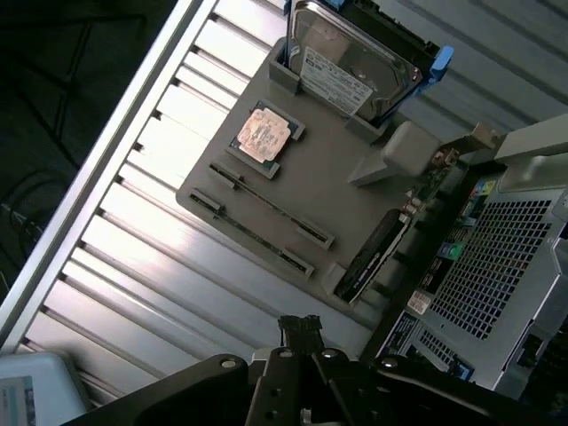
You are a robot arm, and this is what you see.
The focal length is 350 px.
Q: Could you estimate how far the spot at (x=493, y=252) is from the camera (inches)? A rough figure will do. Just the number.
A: 11
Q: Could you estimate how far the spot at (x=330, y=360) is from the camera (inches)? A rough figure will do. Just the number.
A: 4
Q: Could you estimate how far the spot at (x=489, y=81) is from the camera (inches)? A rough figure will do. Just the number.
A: 15
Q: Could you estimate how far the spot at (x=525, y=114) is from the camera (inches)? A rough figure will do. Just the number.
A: 15
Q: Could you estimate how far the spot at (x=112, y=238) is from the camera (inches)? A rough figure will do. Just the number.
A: 15
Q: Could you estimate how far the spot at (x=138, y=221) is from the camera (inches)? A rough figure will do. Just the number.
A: 15
